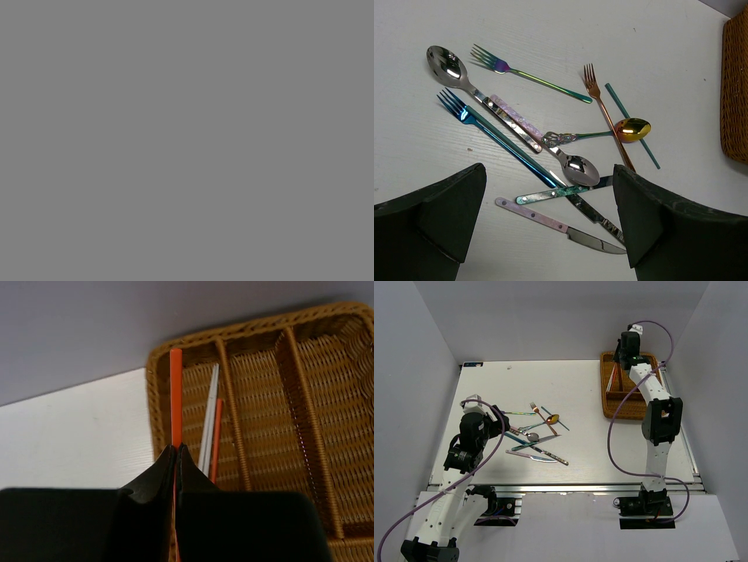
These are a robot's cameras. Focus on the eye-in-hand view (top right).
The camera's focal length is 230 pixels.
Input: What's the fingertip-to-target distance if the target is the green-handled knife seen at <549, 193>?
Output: 20.7cm.
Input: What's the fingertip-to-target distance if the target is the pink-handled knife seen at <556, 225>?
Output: 22.3cm.
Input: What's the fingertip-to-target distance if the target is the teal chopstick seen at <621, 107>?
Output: 31.3cm.
